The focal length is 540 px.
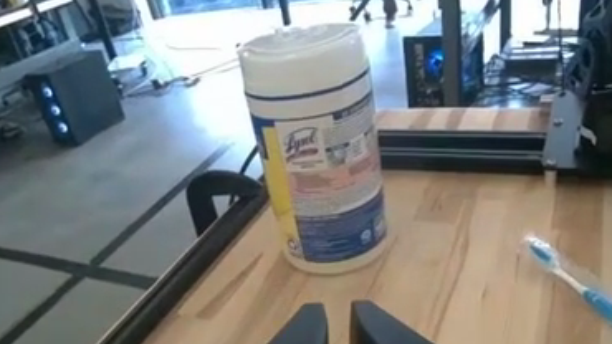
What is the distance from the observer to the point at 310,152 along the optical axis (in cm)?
44.2

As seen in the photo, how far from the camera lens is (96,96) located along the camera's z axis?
353.0 centimetres

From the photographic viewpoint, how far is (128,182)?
2846 millimetres

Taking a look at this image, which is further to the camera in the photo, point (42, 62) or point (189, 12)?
point (189, 12)

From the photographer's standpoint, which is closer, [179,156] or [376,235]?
[376,235]

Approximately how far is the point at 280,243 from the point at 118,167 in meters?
2.679

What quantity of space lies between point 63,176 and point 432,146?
2.872 meters

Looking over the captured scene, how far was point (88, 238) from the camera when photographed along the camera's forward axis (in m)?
2.379

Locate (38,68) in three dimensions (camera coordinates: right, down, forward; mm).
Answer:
(-1683, -647, 3388)

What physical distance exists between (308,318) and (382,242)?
1.390 ft

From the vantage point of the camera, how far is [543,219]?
0.523 m

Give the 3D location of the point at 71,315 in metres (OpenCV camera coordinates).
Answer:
(-0.865, 0.527, 1.910)

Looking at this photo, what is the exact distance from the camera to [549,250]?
0.458 metres

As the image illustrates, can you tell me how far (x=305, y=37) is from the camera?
1.415 feet

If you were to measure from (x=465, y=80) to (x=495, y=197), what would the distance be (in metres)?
1.806

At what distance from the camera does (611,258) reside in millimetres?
456

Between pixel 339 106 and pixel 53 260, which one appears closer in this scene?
pixel 339 106

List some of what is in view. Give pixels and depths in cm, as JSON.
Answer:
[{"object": "wipes canister", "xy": [315, 149], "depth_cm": 44.0}]
